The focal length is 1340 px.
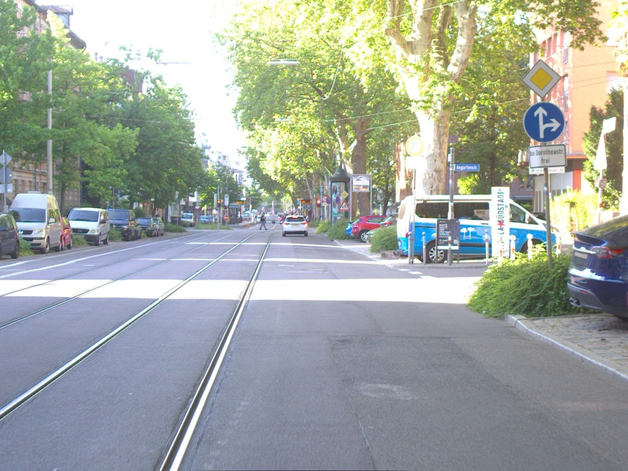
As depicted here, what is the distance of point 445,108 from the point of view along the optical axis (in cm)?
5149

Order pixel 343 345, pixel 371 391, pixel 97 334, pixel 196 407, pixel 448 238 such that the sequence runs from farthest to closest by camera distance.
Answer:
pixel 448 238
pixel 97 334
pixel 343 345
pixel 371 391
pixel 196 407

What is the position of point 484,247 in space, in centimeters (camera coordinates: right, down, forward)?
(509, 36, 4019)

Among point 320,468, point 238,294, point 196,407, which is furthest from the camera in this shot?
point 238,294

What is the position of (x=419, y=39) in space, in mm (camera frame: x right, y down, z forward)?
(4098, -7568, 52375)

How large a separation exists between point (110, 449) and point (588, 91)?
239ft

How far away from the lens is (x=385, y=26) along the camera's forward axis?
5175 cm

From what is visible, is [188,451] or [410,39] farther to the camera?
[410,39]

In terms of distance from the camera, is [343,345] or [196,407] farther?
[343,345]

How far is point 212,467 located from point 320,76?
7204 cm

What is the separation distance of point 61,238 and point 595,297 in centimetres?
3932

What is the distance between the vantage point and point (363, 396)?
1117cm

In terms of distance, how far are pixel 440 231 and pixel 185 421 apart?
3052cm

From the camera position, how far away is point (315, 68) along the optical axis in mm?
79860

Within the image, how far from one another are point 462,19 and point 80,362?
44.3 metres

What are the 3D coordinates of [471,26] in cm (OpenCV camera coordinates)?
(592, -781, 5061)

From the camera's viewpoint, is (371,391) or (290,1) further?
(290,1)

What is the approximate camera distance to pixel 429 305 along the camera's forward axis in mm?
21750

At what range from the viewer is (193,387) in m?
11.7

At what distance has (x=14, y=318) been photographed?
19169mm

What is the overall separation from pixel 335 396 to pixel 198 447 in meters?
2.65

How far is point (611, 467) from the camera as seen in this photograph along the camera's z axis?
8422mm

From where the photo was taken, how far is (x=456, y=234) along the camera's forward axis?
38.8 m
